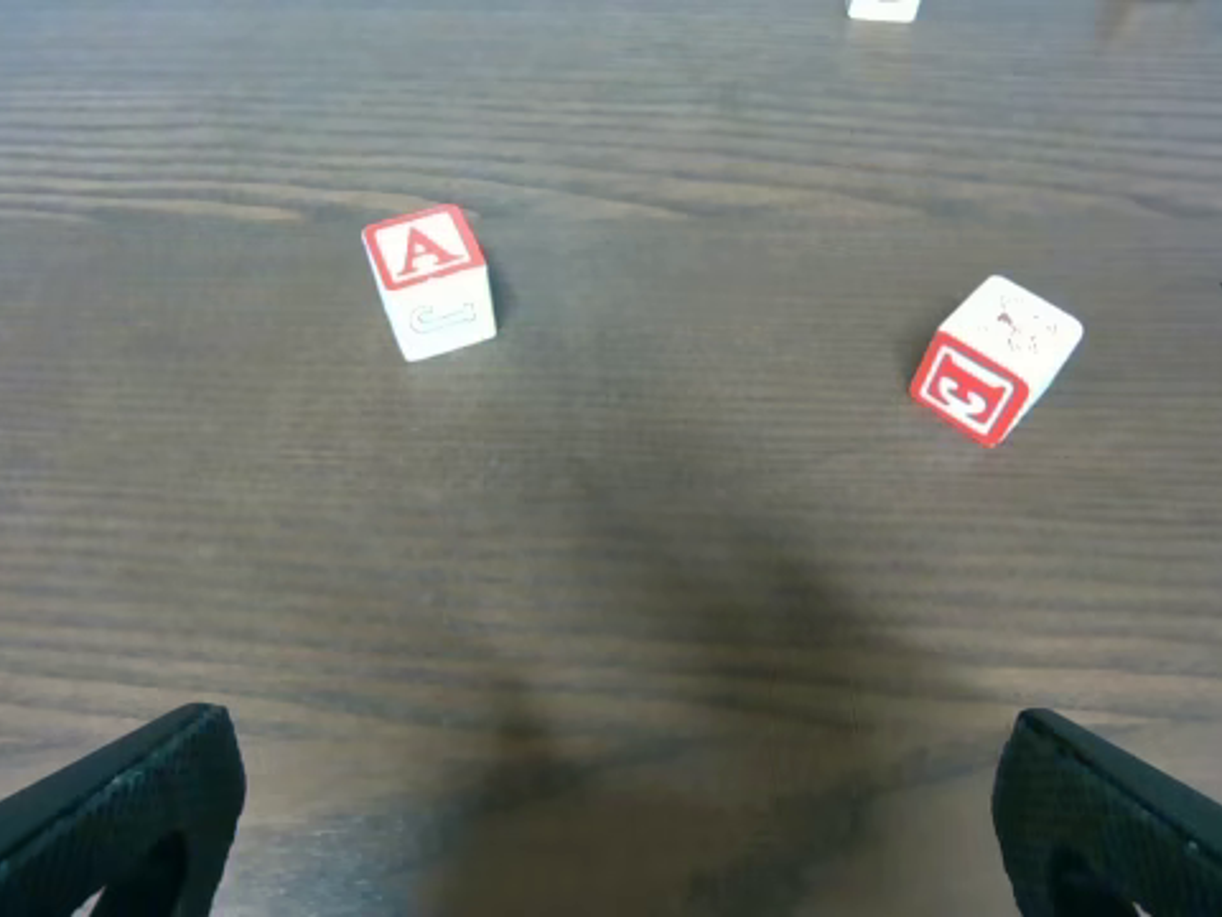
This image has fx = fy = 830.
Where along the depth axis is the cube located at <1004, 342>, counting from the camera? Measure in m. 0.221 metres
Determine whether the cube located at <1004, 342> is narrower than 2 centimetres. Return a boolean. false
